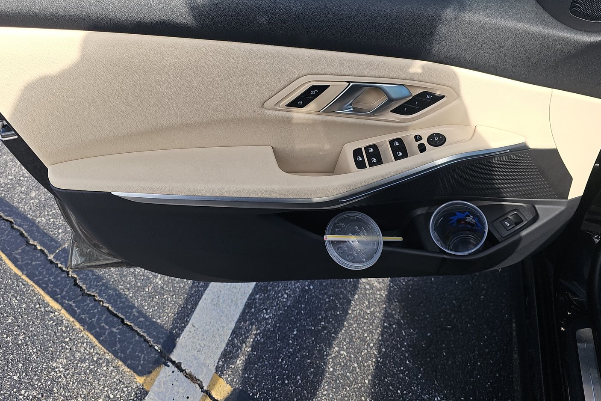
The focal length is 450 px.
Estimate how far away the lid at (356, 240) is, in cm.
75.9
